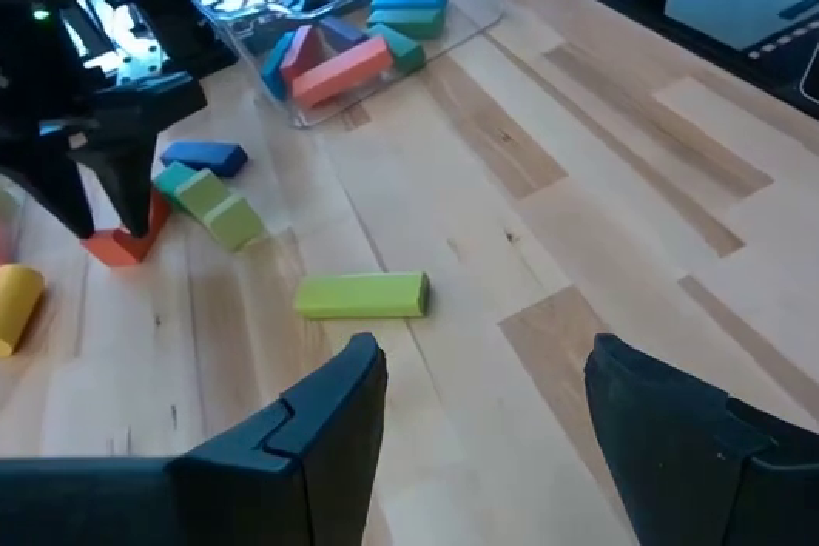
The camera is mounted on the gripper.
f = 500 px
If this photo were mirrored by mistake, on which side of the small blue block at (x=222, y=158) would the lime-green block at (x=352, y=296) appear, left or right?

left

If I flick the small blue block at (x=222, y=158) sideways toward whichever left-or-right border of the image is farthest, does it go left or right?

right

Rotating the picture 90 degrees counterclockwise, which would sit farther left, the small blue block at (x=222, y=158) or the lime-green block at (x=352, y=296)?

the small blue block

